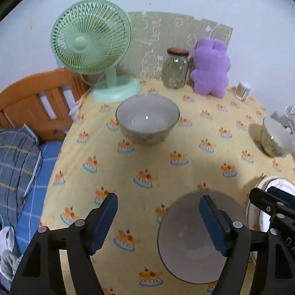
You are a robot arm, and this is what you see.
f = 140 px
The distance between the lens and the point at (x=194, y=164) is 0.275 metres.
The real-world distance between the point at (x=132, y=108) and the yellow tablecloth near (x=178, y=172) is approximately 0.170 metres.
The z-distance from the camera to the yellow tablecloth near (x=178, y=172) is 0.263 metres.
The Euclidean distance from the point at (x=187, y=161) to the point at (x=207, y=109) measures 0.212 metres.
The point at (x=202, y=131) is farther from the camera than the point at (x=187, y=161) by 0.054 metres.
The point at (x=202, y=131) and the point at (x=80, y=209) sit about 0.325 metres from each other.
